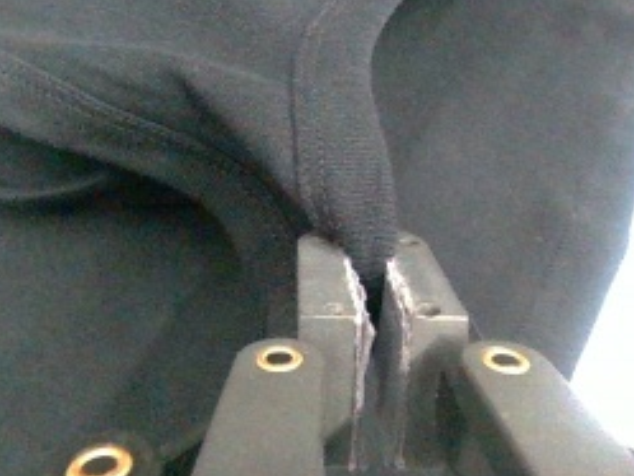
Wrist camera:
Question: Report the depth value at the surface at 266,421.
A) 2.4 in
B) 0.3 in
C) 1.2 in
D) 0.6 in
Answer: A) 2.4 in

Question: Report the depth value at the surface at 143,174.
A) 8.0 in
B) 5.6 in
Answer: B) 5.6 in

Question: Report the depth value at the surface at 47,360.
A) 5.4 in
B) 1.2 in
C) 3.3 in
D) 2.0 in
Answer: A) 5.4 in

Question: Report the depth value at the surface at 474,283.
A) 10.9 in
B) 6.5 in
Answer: B) 6.5 in

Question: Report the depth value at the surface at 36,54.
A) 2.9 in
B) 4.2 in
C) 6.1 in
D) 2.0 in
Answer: C) 6.1 in

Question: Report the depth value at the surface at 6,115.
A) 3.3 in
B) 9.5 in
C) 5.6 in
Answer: C) 5.6 in

